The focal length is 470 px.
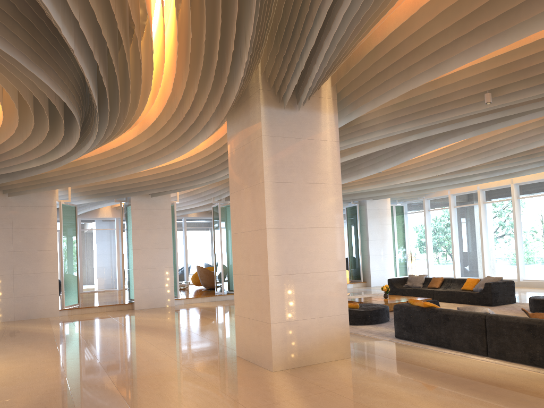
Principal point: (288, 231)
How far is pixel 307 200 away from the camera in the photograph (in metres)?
6.56

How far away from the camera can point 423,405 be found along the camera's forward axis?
15.1 ft

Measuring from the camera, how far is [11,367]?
721 cm

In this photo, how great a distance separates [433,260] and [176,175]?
11.7 metres

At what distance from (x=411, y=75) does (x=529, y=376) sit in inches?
149

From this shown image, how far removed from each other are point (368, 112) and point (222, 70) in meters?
3.04

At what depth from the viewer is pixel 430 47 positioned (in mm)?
5206

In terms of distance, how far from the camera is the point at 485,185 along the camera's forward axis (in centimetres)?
1697

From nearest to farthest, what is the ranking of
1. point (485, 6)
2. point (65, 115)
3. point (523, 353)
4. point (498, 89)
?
point (485, 6) → point (523, 353) → point (498, 89) → point (65, 115)

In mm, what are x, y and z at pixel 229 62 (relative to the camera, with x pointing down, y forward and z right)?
(-1832, 5129, -643)

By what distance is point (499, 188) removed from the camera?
1673 cm

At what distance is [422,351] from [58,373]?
521 centimetres

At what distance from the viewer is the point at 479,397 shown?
4.75m

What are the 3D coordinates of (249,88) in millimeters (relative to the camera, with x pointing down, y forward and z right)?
(-1999, 6597, -537)

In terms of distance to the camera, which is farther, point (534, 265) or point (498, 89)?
point (534, 265)

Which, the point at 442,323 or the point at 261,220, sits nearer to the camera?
the point at 261,220

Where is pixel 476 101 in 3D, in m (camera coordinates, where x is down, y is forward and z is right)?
(-1.88, 6.82, 2.73)

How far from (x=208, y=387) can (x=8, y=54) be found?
4.04 m

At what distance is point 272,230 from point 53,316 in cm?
1031

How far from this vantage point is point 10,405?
5257mm

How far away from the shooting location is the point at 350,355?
22.1 ft

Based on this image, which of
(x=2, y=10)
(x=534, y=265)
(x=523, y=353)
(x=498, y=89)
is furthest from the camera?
(x=534, y=265)

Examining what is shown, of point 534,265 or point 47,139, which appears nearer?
point 47,139
